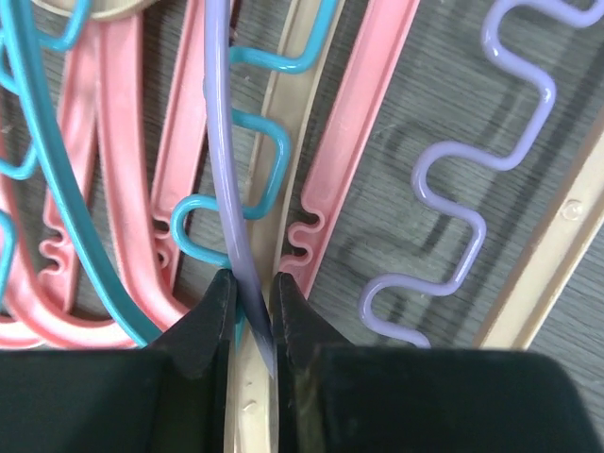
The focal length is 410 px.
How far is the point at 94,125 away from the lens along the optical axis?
0.156 meters

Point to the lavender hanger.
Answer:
[225, 179]

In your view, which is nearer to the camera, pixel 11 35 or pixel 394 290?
pixel 11 35

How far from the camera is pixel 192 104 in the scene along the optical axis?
0.152 meters

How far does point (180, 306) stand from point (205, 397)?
124mm

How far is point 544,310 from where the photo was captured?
16.4cm

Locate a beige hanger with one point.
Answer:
(590, 189)

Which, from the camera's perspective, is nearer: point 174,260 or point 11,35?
point 11,35

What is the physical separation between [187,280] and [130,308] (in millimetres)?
35

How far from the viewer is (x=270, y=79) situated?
146mm

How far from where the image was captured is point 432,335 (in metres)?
0.177

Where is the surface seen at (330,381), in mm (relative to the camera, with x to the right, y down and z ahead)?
(3, 14, 38)

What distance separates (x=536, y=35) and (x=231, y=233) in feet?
0.407

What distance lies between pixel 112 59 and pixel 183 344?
12.0 cm

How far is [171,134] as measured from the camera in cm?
15.6

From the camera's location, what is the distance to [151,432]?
0.124 feet

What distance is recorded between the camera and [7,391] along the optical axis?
30 mm

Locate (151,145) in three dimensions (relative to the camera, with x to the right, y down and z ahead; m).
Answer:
(-0.062, -0.033, 0.162)
